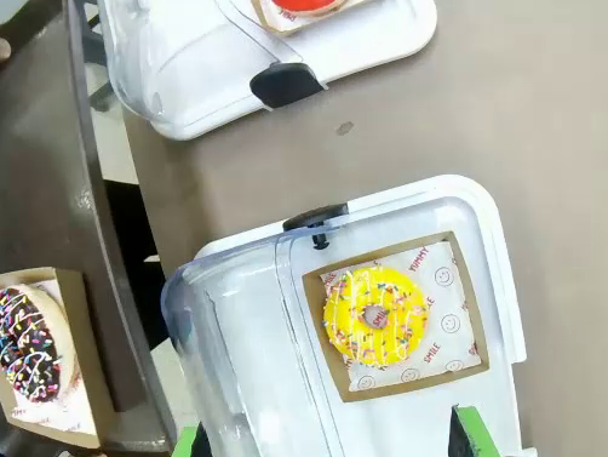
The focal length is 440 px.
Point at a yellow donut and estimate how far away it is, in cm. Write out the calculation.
Pixel: (374, 295)
Edges: (328, 296), (423, 334)
Size in the image = sqrt((423 - 328)^2 + (334 - 296)^2) = 102 px
Physical size: about 9.3 cm
Depth = focal length * physical size / size in the image = 440 * 9.3 / 102 = 40.1 cm
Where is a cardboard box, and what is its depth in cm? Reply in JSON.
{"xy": [73, 303], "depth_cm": 27.3}
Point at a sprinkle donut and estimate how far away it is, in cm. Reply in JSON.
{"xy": [30, 329], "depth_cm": 28.0}
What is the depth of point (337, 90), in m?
0.39
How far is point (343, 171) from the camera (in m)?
0.40
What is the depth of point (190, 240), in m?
0.46
